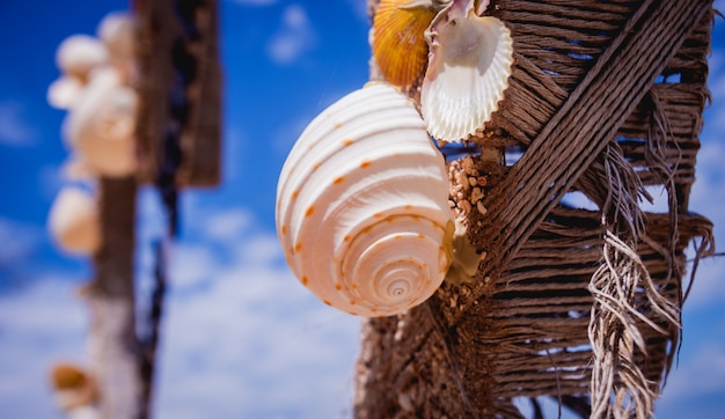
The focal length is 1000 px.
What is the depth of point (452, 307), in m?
0.523
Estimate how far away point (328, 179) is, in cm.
46.4
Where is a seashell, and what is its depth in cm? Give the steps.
Location: (367, 206)
Edges: (360, 90), (372, 315)
Span in pixels = √((372 − 360)² + (315 − 90)²) = 225 px
Actual span ≈ 10.5 cm
Depth = focal length × actual span / span in pixels = 1000 × 10.5 / 225 = 46.7 cm
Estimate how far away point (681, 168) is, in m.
0.529
